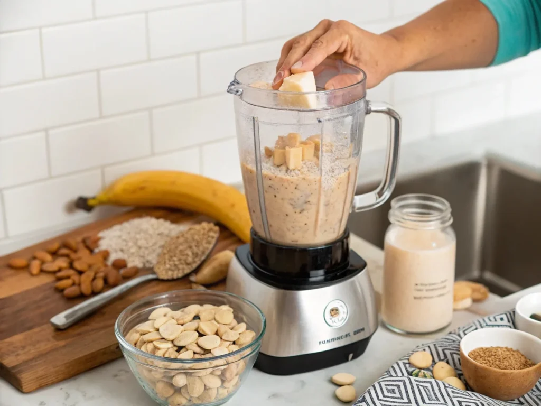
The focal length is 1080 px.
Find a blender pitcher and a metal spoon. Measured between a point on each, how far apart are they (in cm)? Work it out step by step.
Blender pitcher: at (307, 154), depth ≈ 107.4 cm
Metal spoon: at (107, 296), depth ≈ 119.4 cm
Gap across the image ≈ 26.3 cm
Depth gap = 119.4 − 107.4 = 12.0 cm
Total distance = √(gap across the image² + depth gap²) = √(26.3² + 12.0²) = 28.9 cm
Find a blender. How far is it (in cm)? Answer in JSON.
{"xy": [306, 217], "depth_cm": 110.2}
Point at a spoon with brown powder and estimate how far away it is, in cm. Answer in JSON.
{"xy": [164, 269], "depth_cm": 126.4}
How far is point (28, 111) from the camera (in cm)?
131.8
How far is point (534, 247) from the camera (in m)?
1.621
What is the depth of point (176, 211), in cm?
143.0
